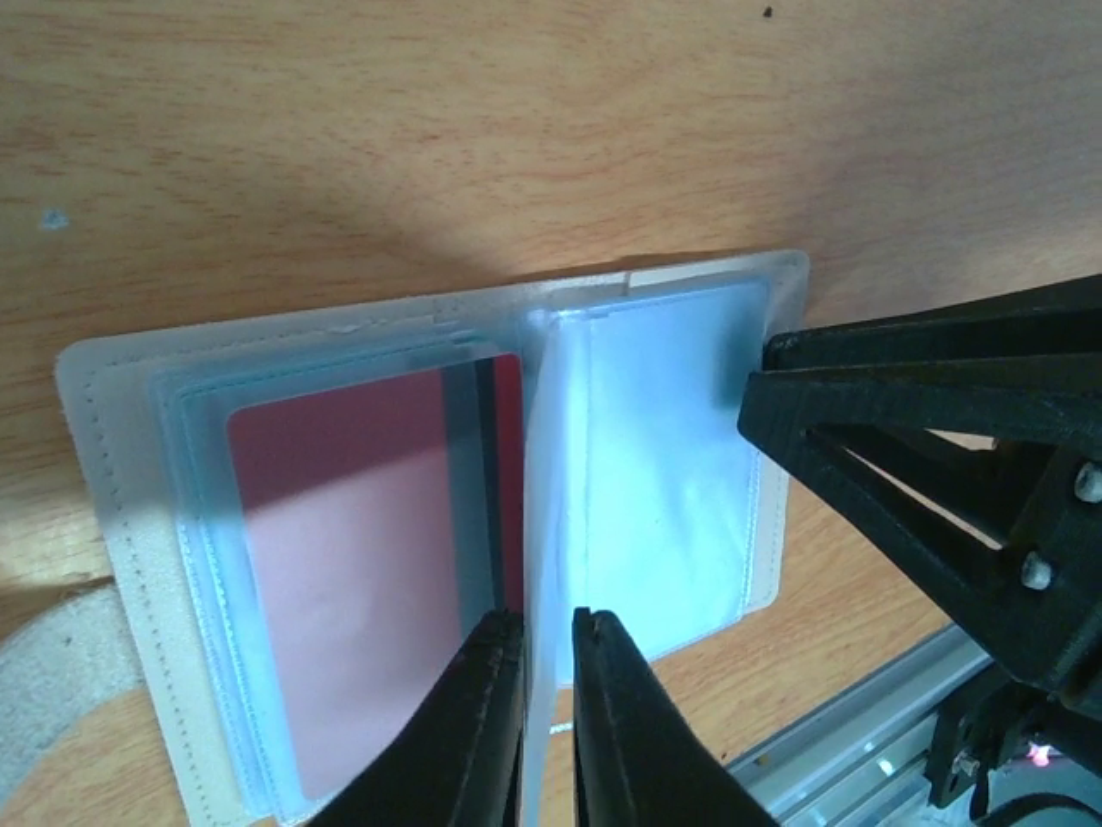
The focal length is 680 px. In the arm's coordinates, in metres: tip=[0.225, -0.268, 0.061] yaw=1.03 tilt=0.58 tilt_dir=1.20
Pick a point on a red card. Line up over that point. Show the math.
Red card: pixel (345, 552)
Spot straight below the gripper: (416, 503)
Offset right in the picture: about -0.015 m
Offset up in the picture: about -0.007 m
Picture right, in the arm's axes = (cos(yaw), sin(yaw)) = (cos(1.03), sin(1.03)) = (0.515, 0.857)
Picture up, in the arm's axes = (-sin(yaw), cos(yaw)) = (-0.857, 0.515)
Move = offset right * picture right + offset up * picture up = -0.015 * (0.515, 0.857) + (-0.007) * (-0.857, 0.515) = (-0.002, -0.016) m
New position = tip + move = (0.225, -0.268) + (-0.002, -0.016) = (0.223, -0.284) m
Length of the move = sqrt((-0.002)^2 + (-0.016)^2) = 0.016 m
Lined up to begin with (within 0.02 m)? 0.016 < 0.02, so yes
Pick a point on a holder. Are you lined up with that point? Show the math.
Holder: pixel (104, 448)
Spot straight below the gripper: (416, 503)
Offset right in the picture: about -0.049 m
Offset up in the picture: about 0.022 m
Picture right, in the arm's axes = (cos(yaw), sin(yaw)) = (cos(1.03), sin(1.03)) = (0.515, 0.857)
Picture up, in the arm's axes = (-sin(yaw), cos(yaw)) = (-0.857, 0.515)
Move = offset right * picture right + offset up * picture up = -0.049 * (0.515, 0.857) + 0.022 * (-0.857, 0.515) = (-0.044, -0.031) m
New position = tip + move = (0.225, -0.268) + (-0.044, -0.031) = (0.181, -0.299) m
Length of the move = sqrt((-0.044)^2 + (-0.031)^2) = 0.054 m
Lined up (within 0.02 m)? 0.054 >= 0.02, so no
